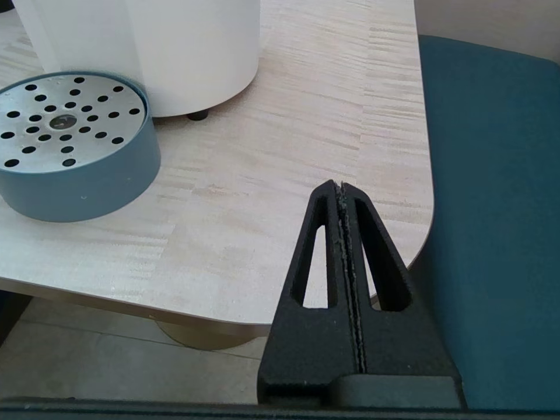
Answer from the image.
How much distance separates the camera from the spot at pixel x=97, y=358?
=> 0.962m
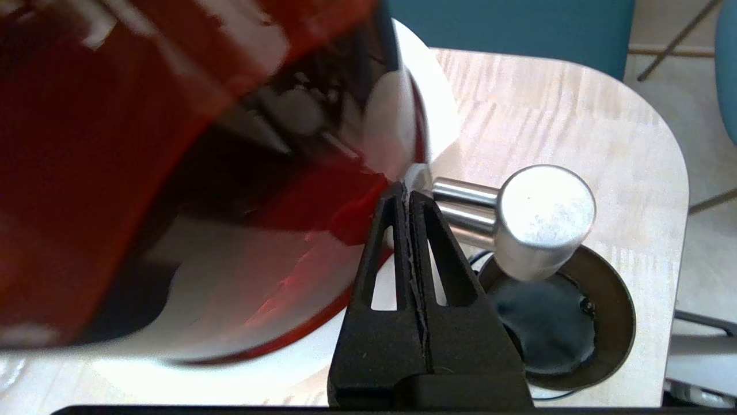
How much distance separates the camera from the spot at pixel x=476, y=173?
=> 0.412m
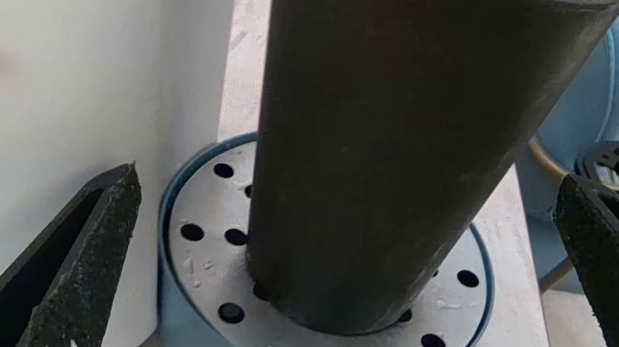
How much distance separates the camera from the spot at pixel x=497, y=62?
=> 0.104m
